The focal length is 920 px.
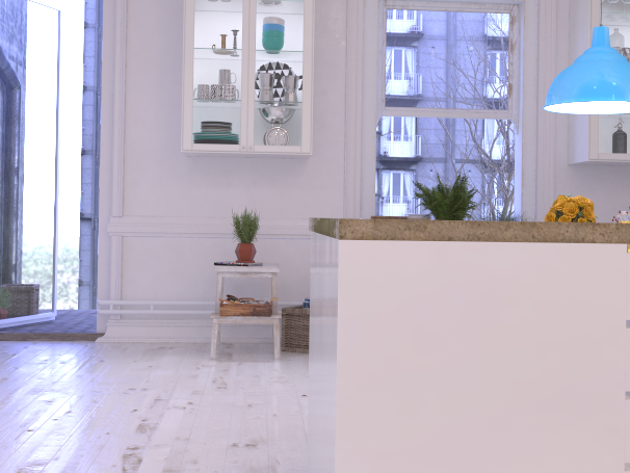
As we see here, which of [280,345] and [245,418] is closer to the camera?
[245,418]

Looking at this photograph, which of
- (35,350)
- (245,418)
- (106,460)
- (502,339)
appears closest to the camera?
(502,339)

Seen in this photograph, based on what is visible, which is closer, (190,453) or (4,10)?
(190,453)

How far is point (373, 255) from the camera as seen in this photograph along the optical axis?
1.97 meters

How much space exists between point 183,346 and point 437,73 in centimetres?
255

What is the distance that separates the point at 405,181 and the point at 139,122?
408 centimetres

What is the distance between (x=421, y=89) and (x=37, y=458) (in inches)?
159

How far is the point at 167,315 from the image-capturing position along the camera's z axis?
20.3 ft

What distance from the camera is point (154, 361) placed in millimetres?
5348

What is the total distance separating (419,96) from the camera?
6407mm

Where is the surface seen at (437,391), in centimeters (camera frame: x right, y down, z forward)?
(26, 33, 198)

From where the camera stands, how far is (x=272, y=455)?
129 inches

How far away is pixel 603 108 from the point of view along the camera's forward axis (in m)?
4.81

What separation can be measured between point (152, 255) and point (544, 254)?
176 inches

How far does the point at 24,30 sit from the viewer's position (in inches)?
264

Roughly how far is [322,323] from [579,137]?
418 cm

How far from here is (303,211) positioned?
20.4 ft

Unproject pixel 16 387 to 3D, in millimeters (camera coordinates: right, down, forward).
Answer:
(-1437, 724, 4511)

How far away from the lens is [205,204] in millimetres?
6183

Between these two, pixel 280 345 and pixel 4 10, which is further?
pixel 4 10

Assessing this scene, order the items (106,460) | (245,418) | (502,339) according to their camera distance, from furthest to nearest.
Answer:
(245,418) > (106,460) > (502,339)

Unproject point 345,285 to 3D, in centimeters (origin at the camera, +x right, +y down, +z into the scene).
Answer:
(7, 10, 196)

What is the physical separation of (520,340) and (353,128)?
14.3ft
